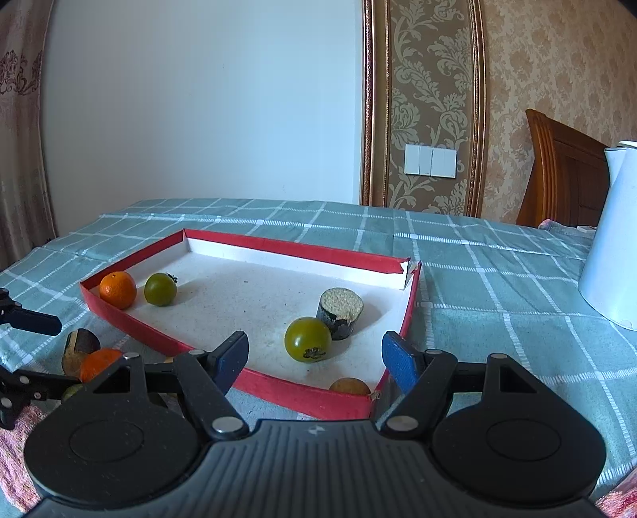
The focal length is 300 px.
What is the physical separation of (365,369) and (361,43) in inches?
33.16

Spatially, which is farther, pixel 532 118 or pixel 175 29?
pixel 532 118

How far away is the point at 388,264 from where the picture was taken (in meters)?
0.308

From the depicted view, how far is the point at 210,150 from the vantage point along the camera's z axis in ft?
2.772

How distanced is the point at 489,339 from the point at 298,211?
442mm

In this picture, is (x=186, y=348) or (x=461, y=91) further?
(x=461, y=91)

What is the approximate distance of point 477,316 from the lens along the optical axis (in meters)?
0.266

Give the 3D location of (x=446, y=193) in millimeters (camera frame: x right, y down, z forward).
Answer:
(404, -224, 844)

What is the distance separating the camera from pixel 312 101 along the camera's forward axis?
797mm

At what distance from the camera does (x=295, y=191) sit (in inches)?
35.86

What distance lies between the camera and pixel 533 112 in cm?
75.0

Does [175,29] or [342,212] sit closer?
[342,212]

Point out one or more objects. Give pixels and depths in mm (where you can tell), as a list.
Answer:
- green fruit (307,339): 203 mm
- brownish fruit (349,385)

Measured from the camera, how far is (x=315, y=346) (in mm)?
202

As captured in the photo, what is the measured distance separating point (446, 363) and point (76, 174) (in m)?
1.260

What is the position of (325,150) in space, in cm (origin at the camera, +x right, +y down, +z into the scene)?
(2.8, -35.0, 86.2)

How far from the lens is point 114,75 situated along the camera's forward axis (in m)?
0.697
